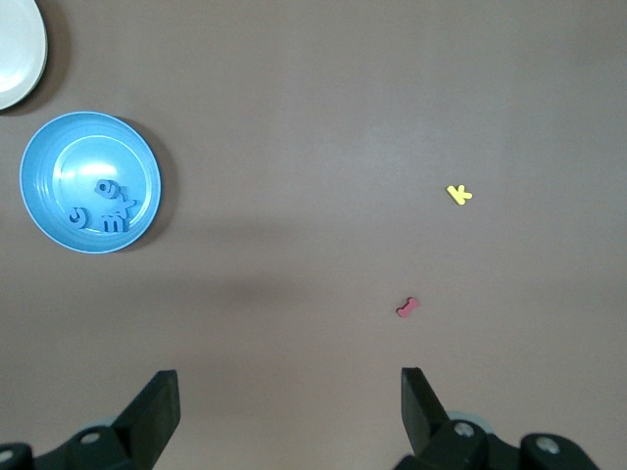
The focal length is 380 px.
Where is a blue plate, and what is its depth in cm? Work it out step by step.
Position in the image: (90, 181)
Edges: (90, 112), (90, 253)
Size in the image = 253 - 112 = 141 px
Physical size: about 19.8 cm
Depth = focal length * physical size / size in the image = 380 * 19.8 / 141 = 53.4 cm
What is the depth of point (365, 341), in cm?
58.0
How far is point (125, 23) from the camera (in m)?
0.527
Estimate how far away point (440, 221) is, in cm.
55.8
